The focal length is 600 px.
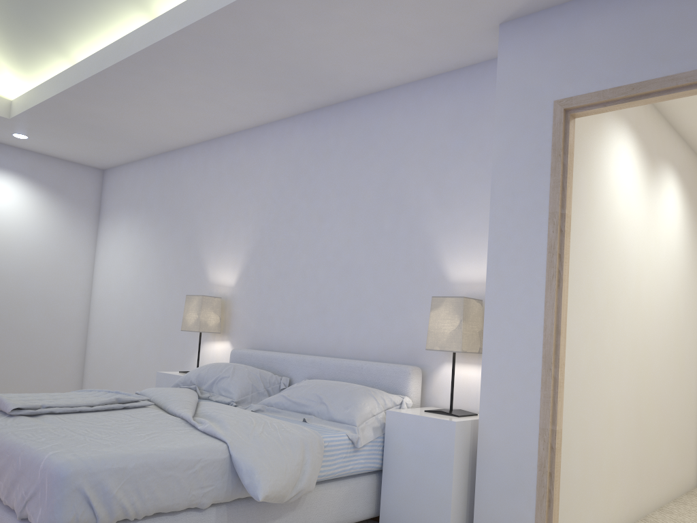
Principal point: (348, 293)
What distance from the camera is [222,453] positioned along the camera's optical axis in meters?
2.27

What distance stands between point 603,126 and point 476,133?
0.64 m

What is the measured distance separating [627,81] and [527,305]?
1009 millimetres

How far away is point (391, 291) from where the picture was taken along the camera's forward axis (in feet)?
11.7

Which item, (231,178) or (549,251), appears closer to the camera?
(549,251)

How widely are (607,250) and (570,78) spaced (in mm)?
941

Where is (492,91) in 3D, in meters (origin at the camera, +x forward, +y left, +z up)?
(3.25, -0.78, 1.09)

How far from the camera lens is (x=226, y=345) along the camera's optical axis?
458cm

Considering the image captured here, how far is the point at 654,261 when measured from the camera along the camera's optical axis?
374cm

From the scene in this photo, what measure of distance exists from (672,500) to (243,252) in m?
3.48

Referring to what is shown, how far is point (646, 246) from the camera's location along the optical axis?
3.62m

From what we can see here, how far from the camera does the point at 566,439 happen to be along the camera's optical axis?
8.97ft

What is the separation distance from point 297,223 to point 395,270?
946mm

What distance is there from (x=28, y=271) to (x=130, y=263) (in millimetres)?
974

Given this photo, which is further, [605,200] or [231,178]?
[231,178]

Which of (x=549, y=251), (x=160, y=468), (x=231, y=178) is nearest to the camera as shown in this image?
(x=160, y=468)

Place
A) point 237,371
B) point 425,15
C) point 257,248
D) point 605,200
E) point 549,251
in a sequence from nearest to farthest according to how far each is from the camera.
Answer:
point 549,251 → point 425,15 → point 605,200 → point 237,371 → point 257,248

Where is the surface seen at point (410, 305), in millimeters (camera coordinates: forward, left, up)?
(3467, -358, -66)

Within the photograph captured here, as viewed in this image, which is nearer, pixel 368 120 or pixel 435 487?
pixel 435 487

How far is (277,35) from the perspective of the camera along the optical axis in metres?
3.17

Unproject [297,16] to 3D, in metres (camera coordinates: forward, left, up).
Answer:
(2.96, 0.25, 1.37)

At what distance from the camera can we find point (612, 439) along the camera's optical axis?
3190mm

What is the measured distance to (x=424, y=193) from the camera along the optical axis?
3.48 metres
